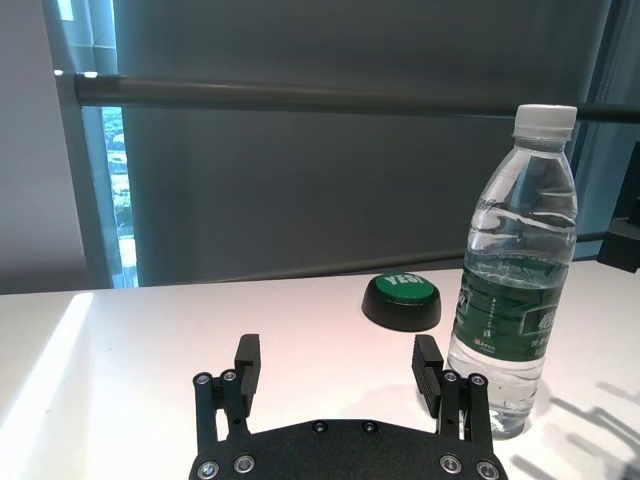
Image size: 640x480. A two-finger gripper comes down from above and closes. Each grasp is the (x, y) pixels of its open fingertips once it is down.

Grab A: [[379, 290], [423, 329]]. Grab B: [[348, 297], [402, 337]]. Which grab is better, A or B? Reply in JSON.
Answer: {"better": "A", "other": "slips"}

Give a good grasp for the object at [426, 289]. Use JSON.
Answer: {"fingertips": [[359, 301], [443, 314]]}

